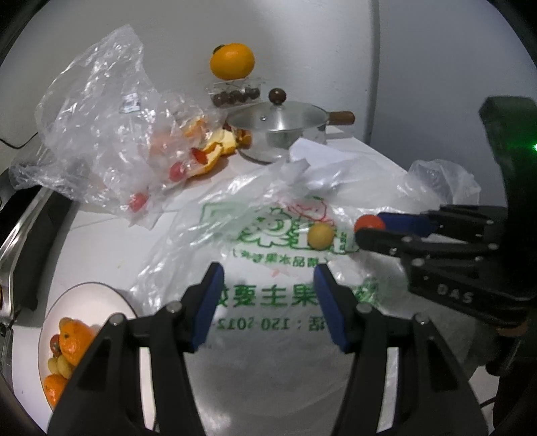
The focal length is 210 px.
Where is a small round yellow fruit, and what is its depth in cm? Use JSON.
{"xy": [321, 233], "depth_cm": 18.1}
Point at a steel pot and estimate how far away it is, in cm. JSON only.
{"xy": [265, 129], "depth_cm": 27.7}
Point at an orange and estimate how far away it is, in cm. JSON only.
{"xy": [232, 61], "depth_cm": 32.3}
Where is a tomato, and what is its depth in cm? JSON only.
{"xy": [366, 221], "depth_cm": 15.7}
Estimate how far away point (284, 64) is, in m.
0.47
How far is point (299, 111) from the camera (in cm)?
31.9
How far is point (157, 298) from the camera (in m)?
0.14
